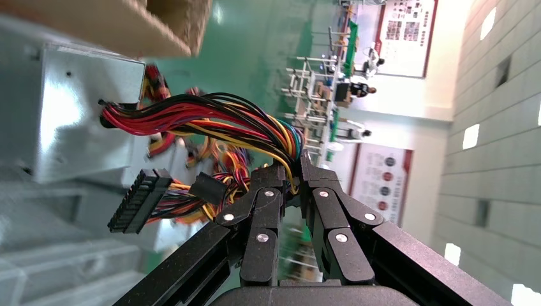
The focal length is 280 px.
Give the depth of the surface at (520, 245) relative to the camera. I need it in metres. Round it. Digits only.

4.5

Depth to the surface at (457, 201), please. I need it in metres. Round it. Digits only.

6.9

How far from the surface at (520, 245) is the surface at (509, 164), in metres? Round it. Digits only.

1.5

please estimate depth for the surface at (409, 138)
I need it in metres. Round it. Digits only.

8.5

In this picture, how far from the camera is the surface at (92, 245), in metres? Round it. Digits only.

0.5

